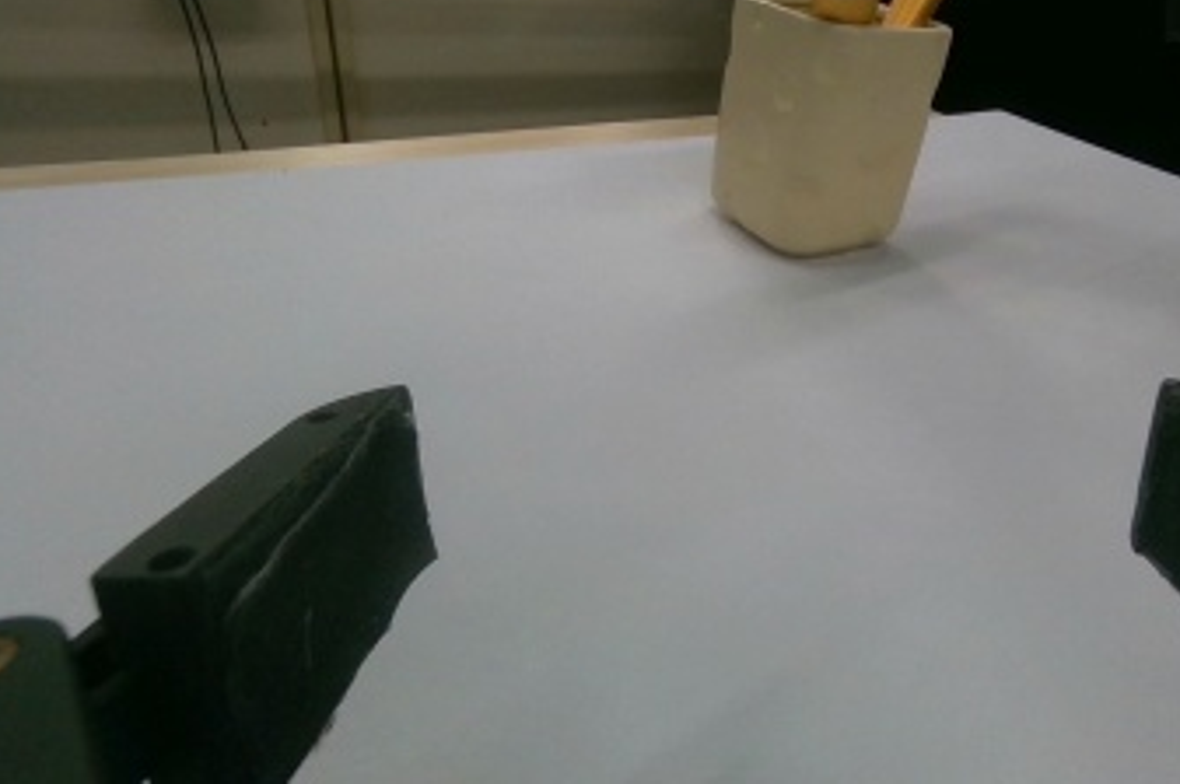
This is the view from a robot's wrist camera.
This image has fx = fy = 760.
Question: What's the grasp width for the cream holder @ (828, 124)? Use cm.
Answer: 10.0 centimetres

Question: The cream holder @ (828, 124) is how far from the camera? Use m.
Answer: 0.330 metres

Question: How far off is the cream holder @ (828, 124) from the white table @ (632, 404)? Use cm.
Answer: 15.9 centimetres

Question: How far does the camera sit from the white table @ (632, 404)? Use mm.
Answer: 259 millimetres

